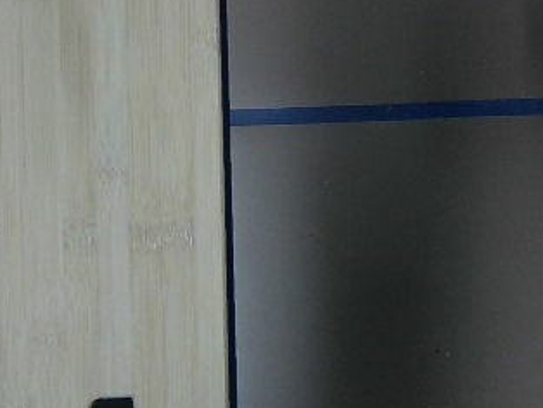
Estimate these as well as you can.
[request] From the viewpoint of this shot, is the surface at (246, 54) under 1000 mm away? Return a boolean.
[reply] true
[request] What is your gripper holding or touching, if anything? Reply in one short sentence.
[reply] No gripper fingers can be clearly seen, and nothing appears to be held.
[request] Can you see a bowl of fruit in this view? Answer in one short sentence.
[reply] No, there is no bowl of fruit in view.
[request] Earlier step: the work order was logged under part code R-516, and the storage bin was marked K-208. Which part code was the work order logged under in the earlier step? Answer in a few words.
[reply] Part code R-516
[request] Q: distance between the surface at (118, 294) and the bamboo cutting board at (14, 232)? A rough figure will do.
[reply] 71 mm
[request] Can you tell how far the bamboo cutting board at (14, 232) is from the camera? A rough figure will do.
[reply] 485 mm
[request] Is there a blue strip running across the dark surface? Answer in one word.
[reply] Yes
